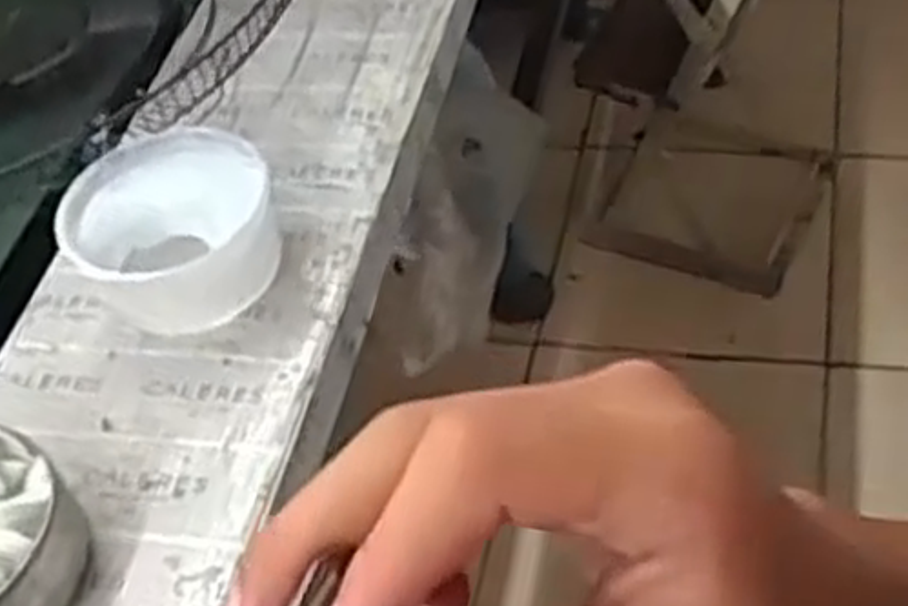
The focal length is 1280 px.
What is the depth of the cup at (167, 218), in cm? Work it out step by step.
Endpoints: (54, 231), (280, 231)
True size ≈ 13.2 cm
Size in the image = 280 - 54 = 226 px
Distance = focal length * true size / size in the image = 1280 * 13.2 / 226 = 74.8 cm
